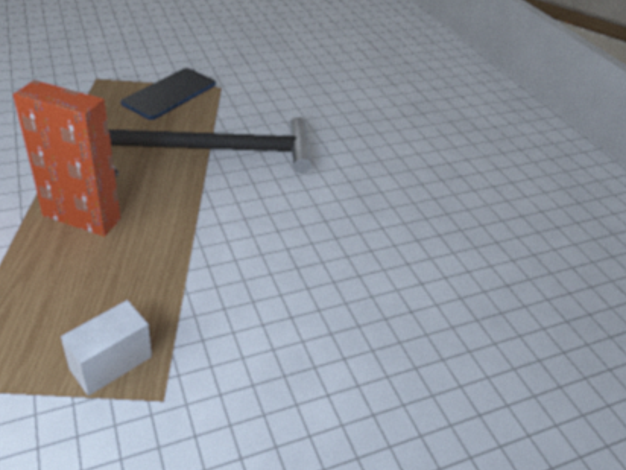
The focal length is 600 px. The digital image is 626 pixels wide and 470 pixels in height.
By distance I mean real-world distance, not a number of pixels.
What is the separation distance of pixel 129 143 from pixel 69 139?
21.7 cm

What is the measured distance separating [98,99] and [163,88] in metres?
0.36

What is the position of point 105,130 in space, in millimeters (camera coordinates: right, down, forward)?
(-234, -118, 661)

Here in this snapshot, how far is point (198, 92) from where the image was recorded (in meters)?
0.99

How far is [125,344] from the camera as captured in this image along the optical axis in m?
0.58

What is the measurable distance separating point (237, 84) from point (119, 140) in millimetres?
267

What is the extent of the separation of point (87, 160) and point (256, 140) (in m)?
0.28

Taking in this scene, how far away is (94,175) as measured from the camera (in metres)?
0.67

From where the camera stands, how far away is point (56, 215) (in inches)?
29.12

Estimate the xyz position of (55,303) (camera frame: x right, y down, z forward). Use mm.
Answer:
(-284, 74, 658)

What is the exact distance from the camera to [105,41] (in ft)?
3.62

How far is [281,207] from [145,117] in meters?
0.29

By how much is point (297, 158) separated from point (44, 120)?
1.137 feet

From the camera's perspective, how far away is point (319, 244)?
2.527 feet

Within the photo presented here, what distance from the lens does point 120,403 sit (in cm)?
58.4

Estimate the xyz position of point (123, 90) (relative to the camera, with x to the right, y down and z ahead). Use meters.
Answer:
(-0.318, -0.243, 0.984)

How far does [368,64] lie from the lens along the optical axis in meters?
1.14

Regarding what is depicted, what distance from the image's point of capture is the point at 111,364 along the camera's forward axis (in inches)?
22.91
